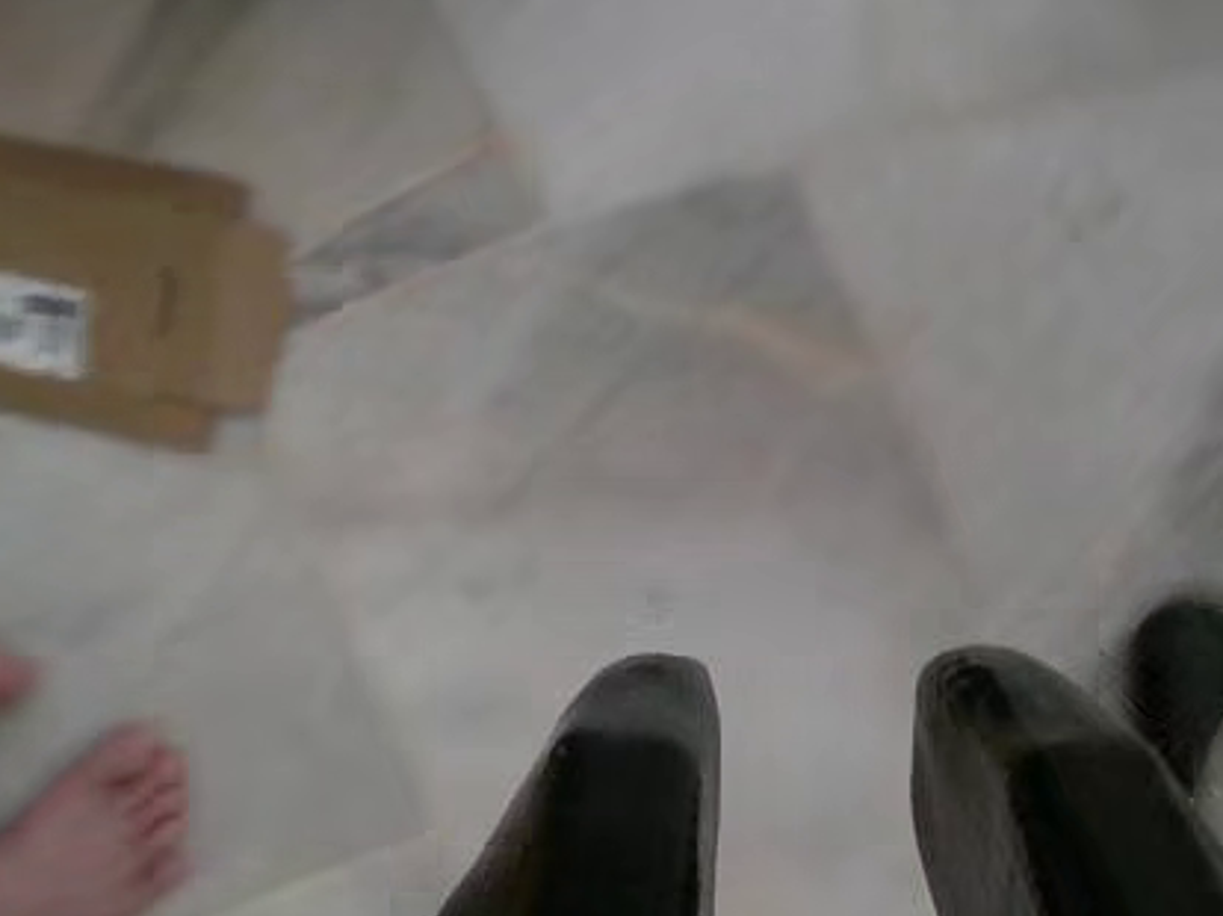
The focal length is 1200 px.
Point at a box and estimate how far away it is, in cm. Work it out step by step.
Position in the image: (42, 288)
Opposite edges: (30, 411), (80, 152)
Size in pixels = √((80 - 30)² + (411 - 152)²) = 264 px
Physical size ≈ 16.3 cm
Depth = focal length × physical size / size in pixels = 1200 × 16.3 / 264 = 74.1 cm
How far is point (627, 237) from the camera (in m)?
0.626
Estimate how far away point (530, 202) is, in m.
0.636
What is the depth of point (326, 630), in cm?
67.2
